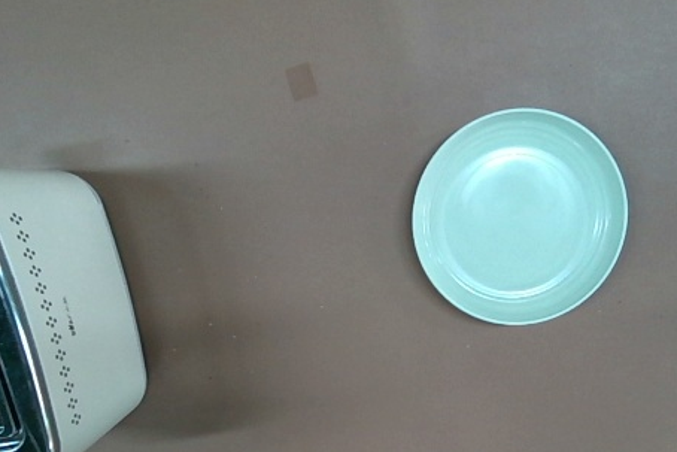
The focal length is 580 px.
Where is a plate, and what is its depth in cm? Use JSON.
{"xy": [519, 211], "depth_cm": 54.7}
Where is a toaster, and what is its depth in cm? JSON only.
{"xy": [23, 355], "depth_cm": 40.6}
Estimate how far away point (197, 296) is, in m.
0.58
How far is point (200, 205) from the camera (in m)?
0.56
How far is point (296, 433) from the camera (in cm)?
60.5
